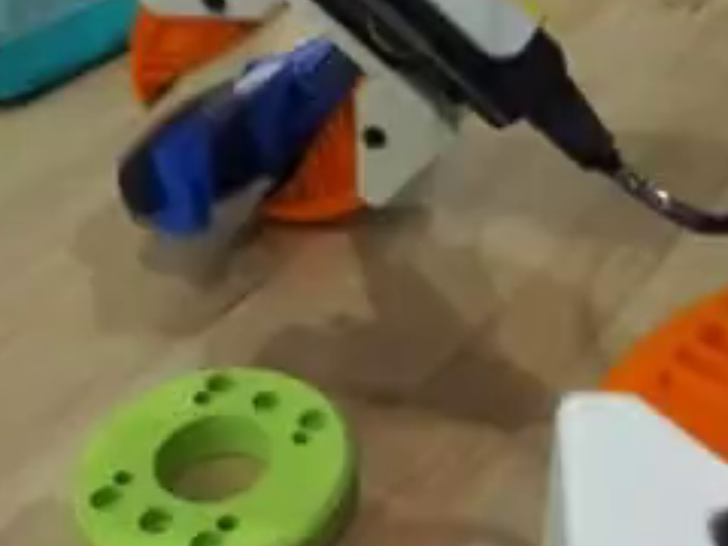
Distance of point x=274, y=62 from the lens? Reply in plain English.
The camera sees point x=274, y=62 at a depth of 501 mm.

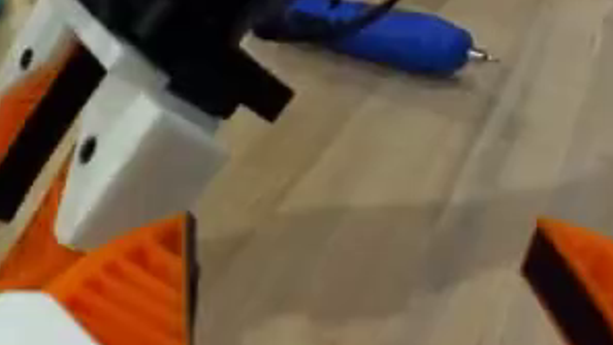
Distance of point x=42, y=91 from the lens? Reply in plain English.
The camera sees point x=42, y=91 at a depth of 295 mm.

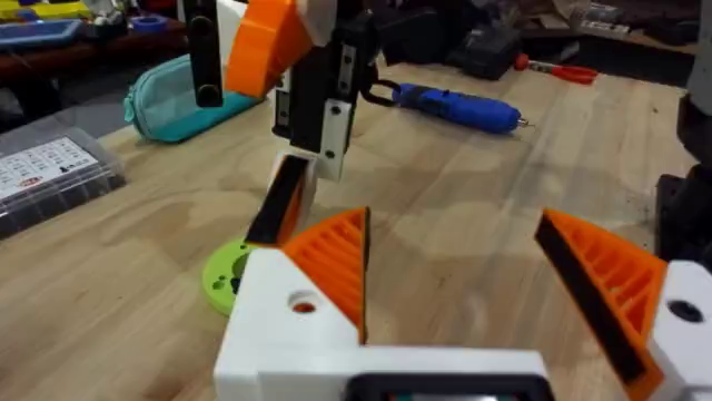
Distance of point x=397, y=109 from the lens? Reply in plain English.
The camera sees point x=397, y=109 at a depth of 684 mm.

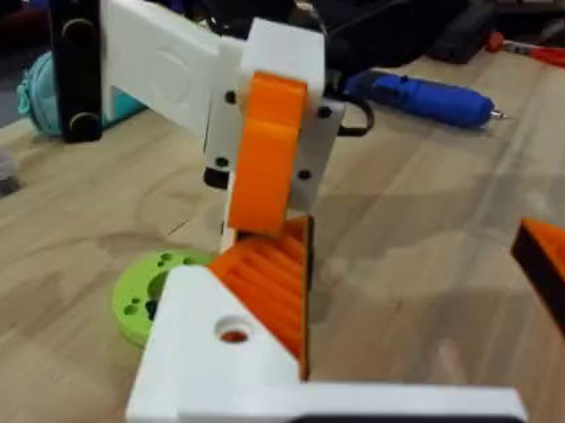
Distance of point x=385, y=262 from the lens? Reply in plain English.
The camera sees point x=385, y=262 at a depth of 419 mm.

